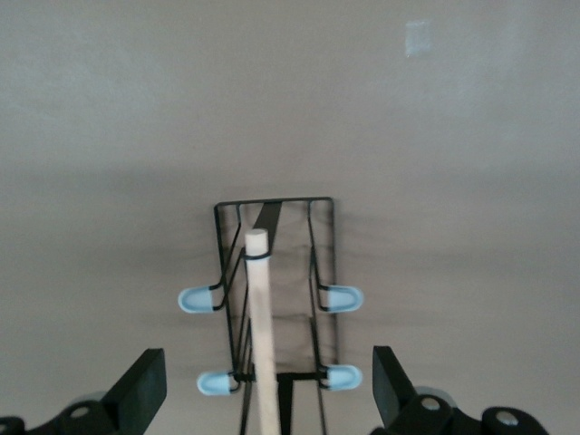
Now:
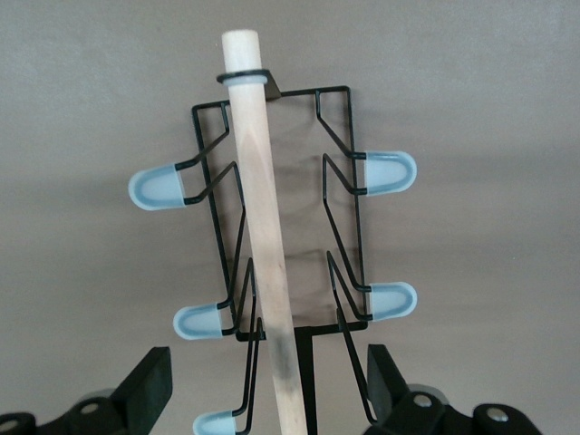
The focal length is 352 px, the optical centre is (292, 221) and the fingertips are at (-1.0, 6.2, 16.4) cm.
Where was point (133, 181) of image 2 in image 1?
[181, 295]
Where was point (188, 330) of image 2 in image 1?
[206, 387]
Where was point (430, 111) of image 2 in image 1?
[393, 219]
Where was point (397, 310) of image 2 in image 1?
[347, 384]
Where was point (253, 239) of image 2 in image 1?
[255, 343]
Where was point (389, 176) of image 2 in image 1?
[343, 301]
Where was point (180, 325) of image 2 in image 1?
[201, 384]
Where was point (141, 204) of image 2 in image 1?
[184, 308]
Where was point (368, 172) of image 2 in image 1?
[330, 298]
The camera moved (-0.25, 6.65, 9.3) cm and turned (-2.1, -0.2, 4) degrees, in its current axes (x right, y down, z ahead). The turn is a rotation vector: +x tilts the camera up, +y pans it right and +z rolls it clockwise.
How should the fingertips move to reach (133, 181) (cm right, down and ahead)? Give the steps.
Same point in image 1: (181, 295)
Lens distortion: small
Without the rotation = (181, 295) rotated by (2.1, 0.2, -4) degrees = (188, 289)
Disparity in y = 289 - 181 = 108 px
Pixels from centre = 289 - 221 = 68 px
Depth = (focal length * move down - pixels from centre * move ahead) / disparity = (352 * 6.65 - 68 * 9.3) / 108 = (2340.8 - 632.4) / 108 = 1708.4 / 108 = 15.8 cm
Right of the camera = (x - centre x) * depth / focal length = (133 - 292) * 15.8 / 352 = -7.1 cm
Down from the camera = (y - centre y) * depth / focal length = (181 - 221) * 15.8 / 352 = -1.8 cm
From the fingertips = (right, down, depth) - fingertips = (-7.1, -1.8, 15.8) - (-1.0, 6.2, 16.4) = (-6.1, -8.0, -0.6) cm
Between the fingers? no
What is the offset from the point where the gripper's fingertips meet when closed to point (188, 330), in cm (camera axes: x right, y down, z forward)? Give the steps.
Same point in image 1: (206, 387)
Lens distortion: small
Without the rotation = (206, 387) rotated by (2.1, 0.2, -4) degrees = (220, 377)
Disparity in y = 377 - 330 = 47 px
Pixels from centre = 377 - 221 = 156 px
Depth = (focal length * move down - pixels from centre * move ahead) / disparity = (352 * 6.65 - 156 * 9.3) / 47 = (2340.8 - 1450.8) / 47 = 890 / 47 = 18.9 cm
Right of the camera = (x - centre x) * depth / focal length = (188 - 292) * 18.9 / 352 = -5.6 cm
Down from the camera = (y - centre y) * depth / focal length = (330 - 221) * 18.9 / 352 = 5.9 cm
From the fingertips = (right, down, depth) - fingertips = (-5.6, 5.9, 18.9) - (-1.0, 6.2, 16.4) = (-4.6, -0.3, 2.5) cm
Between the fingers? no
